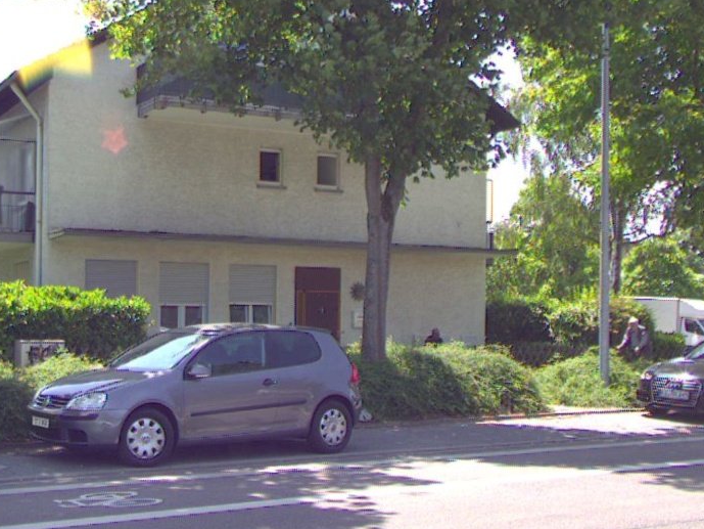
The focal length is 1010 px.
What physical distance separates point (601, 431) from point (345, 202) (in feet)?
39.4

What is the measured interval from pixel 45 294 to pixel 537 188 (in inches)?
777

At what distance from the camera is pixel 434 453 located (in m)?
11.5

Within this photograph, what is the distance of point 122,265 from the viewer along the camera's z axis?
2243cm

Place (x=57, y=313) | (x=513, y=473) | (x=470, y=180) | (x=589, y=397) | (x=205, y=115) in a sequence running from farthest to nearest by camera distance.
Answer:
(x=470, y=180) > (x=205, y=115) > (x=589, y=397) > (x=57, y=313) > (x=513, y=473)

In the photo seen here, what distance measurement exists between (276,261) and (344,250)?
1.99 meters

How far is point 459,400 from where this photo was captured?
16.8m

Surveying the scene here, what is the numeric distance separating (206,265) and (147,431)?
43.7 feet

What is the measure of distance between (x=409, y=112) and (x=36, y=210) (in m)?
9.31

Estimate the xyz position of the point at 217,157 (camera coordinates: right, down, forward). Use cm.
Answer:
(-320, -245, 2376)

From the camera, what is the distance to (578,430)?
15133 mm

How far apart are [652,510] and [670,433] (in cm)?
696

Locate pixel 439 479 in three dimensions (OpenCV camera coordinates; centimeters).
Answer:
(78, 193, 973)

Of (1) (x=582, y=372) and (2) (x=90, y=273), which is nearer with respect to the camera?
(1) (x=582, y=372)

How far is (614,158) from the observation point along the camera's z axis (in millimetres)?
26067

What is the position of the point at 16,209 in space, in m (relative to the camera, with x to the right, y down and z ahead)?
(-7.66, -1.25, 22.24)

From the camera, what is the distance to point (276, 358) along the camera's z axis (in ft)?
38.7

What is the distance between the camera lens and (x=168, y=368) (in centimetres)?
1074

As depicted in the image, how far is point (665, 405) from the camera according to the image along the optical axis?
1900 centimetres

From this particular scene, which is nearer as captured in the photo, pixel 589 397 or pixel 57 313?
pixel 57 313

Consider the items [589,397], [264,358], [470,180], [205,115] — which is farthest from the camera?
[470,180]

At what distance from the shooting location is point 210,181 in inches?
930

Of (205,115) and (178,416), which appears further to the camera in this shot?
(205,115)
